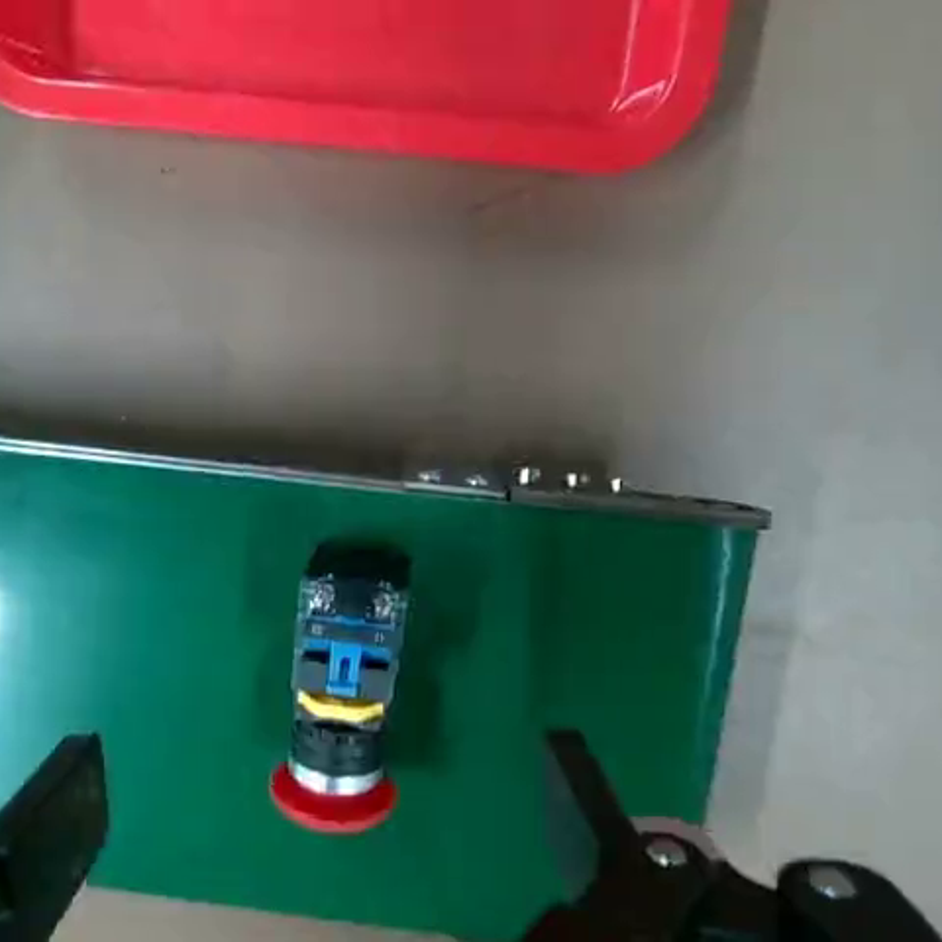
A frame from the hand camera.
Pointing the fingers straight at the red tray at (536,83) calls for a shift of 6.8 cm right and 18.2 cm up.
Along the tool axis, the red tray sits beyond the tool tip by 14.3 cm.
